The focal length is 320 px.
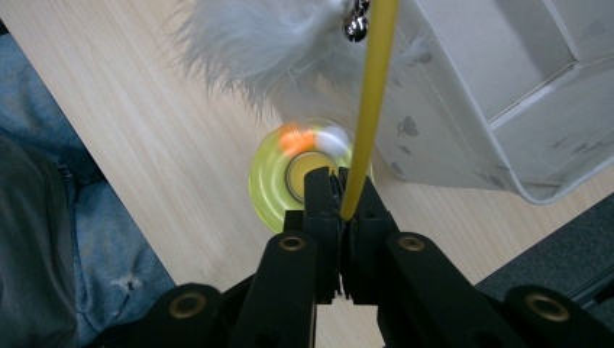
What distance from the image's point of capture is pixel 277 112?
368mm

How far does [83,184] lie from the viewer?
1.489ft

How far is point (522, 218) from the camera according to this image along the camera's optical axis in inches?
15.26

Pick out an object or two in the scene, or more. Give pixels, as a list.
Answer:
- thin yellow stick (372,94)
- grey feather tuft (262,44)
- small bell (355,26)

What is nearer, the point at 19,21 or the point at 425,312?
the point at 425,312

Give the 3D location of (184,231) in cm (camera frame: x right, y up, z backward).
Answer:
(-14.1, -6.7, -36.4)

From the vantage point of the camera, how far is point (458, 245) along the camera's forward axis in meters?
0.383

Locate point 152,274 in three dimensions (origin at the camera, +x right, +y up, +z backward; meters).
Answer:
(-0.185, -0.122, -0.377)

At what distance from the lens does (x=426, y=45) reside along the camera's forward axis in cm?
18.6

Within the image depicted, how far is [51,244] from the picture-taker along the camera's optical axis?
357 millimetres

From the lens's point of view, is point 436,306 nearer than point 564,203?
Yes

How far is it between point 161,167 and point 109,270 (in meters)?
0.140

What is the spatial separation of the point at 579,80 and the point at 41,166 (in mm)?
626

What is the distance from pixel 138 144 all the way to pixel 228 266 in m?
0.175

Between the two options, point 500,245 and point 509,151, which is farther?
point 500,245

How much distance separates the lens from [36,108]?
1.268ft

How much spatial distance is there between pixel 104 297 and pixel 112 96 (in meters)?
0.240

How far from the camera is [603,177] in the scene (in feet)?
1.294
